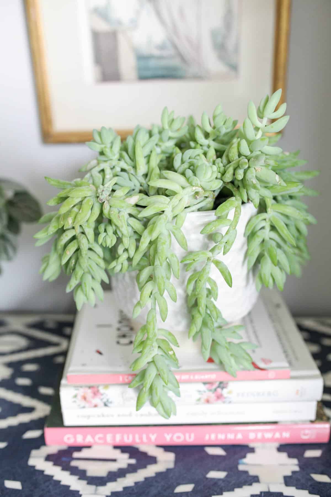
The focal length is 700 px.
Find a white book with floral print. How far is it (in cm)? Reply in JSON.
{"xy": [209, 391], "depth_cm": 59.3}
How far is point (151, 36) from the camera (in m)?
0.705
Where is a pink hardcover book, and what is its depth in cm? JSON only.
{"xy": [118, 337], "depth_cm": 65.2}
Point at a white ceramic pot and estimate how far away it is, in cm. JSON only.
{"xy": [226, 295], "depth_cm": 57.9}
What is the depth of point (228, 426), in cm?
59.8
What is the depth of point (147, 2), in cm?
69.2
